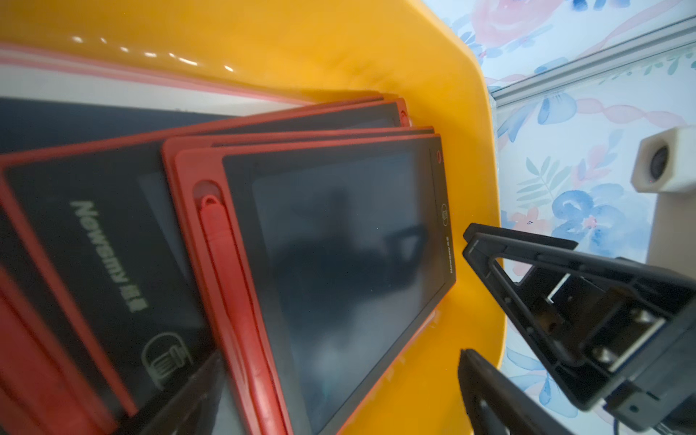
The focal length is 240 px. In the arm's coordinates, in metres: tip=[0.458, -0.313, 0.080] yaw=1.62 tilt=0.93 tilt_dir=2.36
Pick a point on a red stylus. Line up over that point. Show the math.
Red stylus: at (230, 271)
Where the gripper would land: (300, 339)
Offset right in the picture ~ -0.033 m
Offset up in the picture ~ 0.032 m
Picture right, in the arm's axes = (cos(yaw), sin(yaw)) = (cos(1.62), sin(1.62)) = (-0.049, 0.999)
Picture up, in the arm's axes = (-sin(yaw), cos(yaw)) = (-0.999, -0.049)
Move = offset right * picture right + offset up * picture up = -0.033 * (-0.049, 0.999) + 0.032 * (-0.999, -0.049) = (-0.030, -0.035) m
Goal = tip + move = (0.458, -0.313) + (-0.030, -0.035) = (0.428, -0.348) m
Length of the move = sqrt((-0.030)**2 + (-0.035)**2) = 0.046 m
Lined up already (within 0.02 m)? 0.046 >= 0.02, so no
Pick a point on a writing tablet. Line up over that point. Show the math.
Writing tablet: at (339, 244)
Where the gripper would land: (300, 339)
Offset right in the picture ~ 0.022 m
Offset up in the picture ~ 0.042 m
Picture right, in the arm's axes = (cos(yaw), sin(yaw)) = (cos(1.62), sin(1.62)) = (-0.049, 0.999)
Picture up, in the arm's axes = (-sin(yaw), cos(yaw)) = (-0.999, -0.049)
Move = offset right * picture right + offset up * picture up = 0.022 * (-0.049, 0.999) + 0.042 * (-0.999, -0.049) = (-0.043, 0.020) m
Goal = tip + move = (0.458, -0.313) + (-0.043, 0.020) = (0.415, -0.293) m
Length of the move = sqrt((-0.043)**2 + 0.020**2) = 0.047 m
Lined up already (within 0.02 m)? 0.047 >= 0.02, so no
